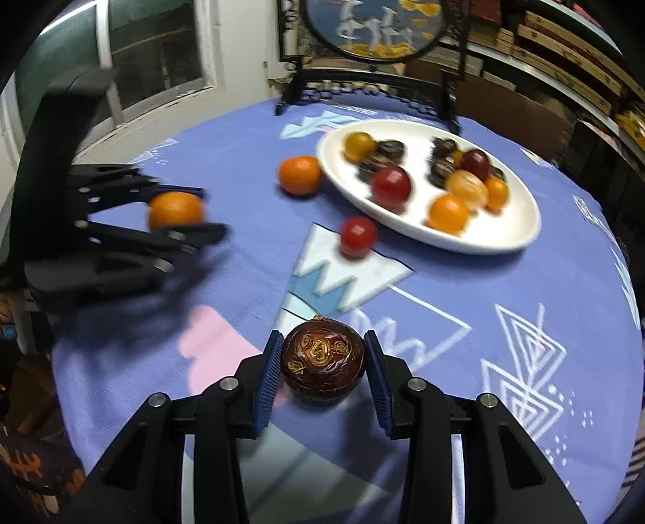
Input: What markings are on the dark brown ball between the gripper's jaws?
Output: It has gold-coloured swirling designs on its surface.
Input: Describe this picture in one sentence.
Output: A black gripper is at a dark brown ball on a table with a patterned cloth, while another gripper is near an orange fruit on the left and a white plate of small, round, fruit-like items sits behind them.
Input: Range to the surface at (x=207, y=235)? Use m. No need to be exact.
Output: 0.15 m.
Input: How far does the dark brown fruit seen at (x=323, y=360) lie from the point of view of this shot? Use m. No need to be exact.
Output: 0.10 m.
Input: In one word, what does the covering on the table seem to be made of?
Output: Fabric
